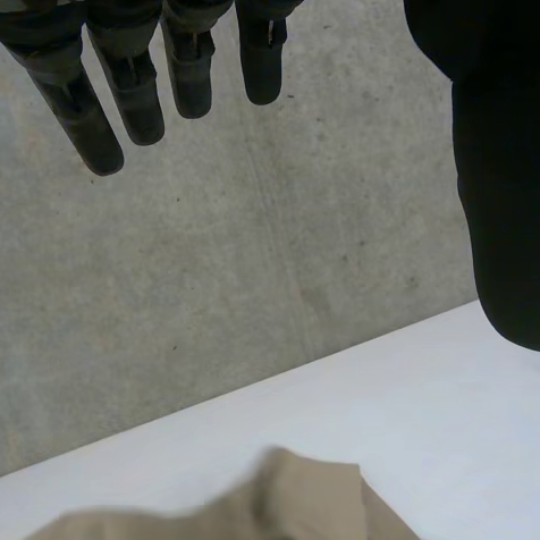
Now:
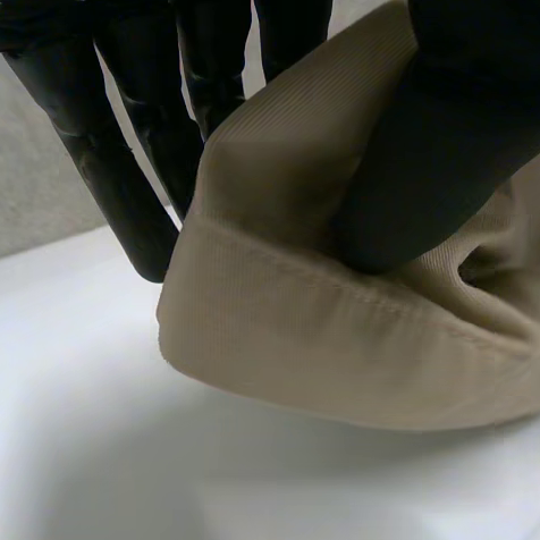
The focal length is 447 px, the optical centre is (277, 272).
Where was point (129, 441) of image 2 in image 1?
out of view
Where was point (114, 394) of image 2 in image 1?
out of view
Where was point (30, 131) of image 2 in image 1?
[230, 312]
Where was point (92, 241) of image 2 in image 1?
[268, 391]
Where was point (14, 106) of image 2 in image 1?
[221, 296]
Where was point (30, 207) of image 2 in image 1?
[227, 363]
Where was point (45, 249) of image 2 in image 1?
[235, 394]
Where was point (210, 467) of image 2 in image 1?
out of view
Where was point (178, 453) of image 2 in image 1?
out of view
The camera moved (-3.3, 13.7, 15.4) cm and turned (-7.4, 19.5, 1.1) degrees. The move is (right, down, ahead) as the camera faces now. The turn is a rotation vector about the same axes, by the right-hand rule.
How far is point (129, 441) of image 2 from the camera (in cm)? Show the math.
Same point in image 1: out of view, so can't triangulate
Depth by eye ~ 23.9 cm
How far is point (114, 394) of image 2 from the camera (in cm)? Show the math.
Same point in image 1: out of view, so can't triangulate
Depth by eye ~ 27.0 cm
